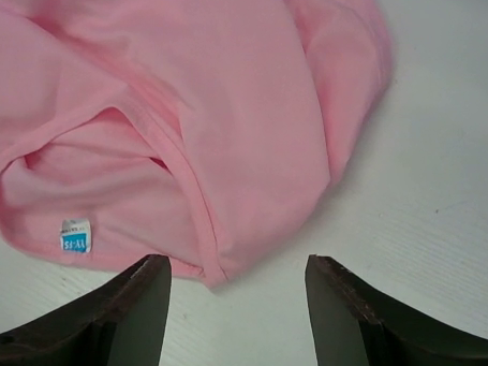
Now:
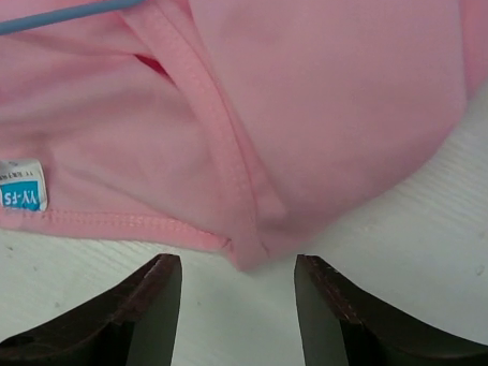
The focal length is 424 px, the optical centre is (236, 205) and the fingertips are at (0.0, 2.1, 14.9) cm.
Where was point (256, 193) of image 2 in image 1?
[216, 235]
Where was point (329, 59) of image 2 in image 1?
[254, 158]
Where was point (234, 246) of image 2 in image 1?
[205, 272]
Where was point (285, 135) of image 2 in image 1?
[231, 200]
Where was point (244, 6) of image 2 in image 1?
[208, 130]
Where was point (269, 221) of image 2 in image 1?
[224, 253]
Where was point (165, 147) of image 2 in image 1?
[164, 211]
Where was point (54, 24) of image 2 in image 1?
[104, 140]
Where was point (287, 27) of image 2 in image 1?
[231, 141]
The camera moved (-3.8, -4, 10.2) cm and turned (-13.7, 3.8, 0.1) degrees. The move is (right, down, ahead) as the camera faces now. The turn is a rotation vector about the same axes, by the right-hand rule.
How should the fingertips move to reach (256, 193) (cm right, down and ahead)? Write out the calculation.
Same point in image 1: (216, 235)
Lens distortion: small
Corrected for the turn = (216, 235) rotated by (13.7, -3.8, -0.1) degrees = (187, 133)
Parallax in x = 187 - 256 = -69 px
Pixels from centre = 187 - 236 = -49 px
Depth = (focal length × move right - pixels from centre × move ahead) / parallax = (424 × (-3.8) - (-49) × 10.2) / (-69) = (-1611.2 - (-499.8)) / (-69) = -1111.4 / (-69) = 16.1 cm
Right of the camera = (x - centre x) × depth / focal length = (256 - 236) × 16.1 / 424 = 0.8 cm
Down from the camera = (y - centre y) × depth / focal length = (193 - 205) × 16.1 / 424 = -0.5 cm
Offset = (right, down, depth) - fingertips = (0.8, -0.5, 16.1) - (0.0, 2.1, 14.9) = (0.8, -2.6, 1.2) cm
If I closed now, would that point be between the fingertips? no
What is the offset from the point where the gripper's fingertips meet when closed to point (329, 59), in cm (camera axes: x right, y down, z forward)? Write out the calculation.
Same point in image 1: (254, 158)
Lens distortion: small
Corrected for the turn = (254, 158) rotated by (13.7, -3.8, -0.1) degrees = (226, 50)
Parallax in x = 226 - 329 = -103 px
Pixels from centre = 226 - 236 = -10 px
Depth = (focal length × move right - pixels from centre × move ahead) / parallax = (424 × (-3.8) - (-10) × 10.2) / (-103) = (-1611.2 - (-102)) / (-103) = -1509.2 / (-103) = 14.7 cm
Right of the camera = (x - centre x) × depth / focal length = (329 - 236) × 14.7 / 424 = 3.2 cm
Down from the camera = (y - centre y) × depth / focal length = (59 - 205) × 14.7 / 424 = -5.1 cm
Offset = (right, down, depth) - fingertips = (3.2, -5.1, 14.7) - (0.0, 2.1, 14.9) = (3.2, -7.2, -0.2) cm
If I closed now, would that point be between the fingertips? no
